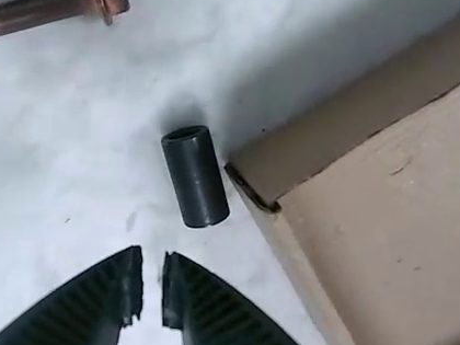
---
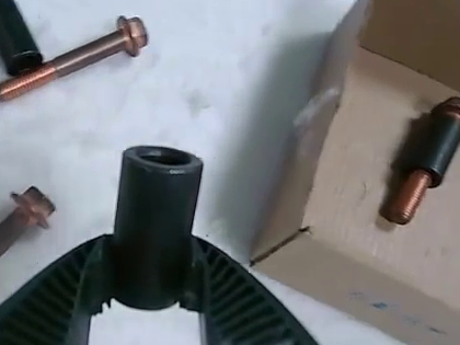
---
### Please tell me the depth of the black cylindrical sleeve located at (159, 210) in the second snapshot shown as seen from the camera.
roughly 4.4 inches

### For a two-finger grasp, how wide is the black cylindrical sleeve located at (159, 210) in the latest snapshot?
roughly 0.7 inches

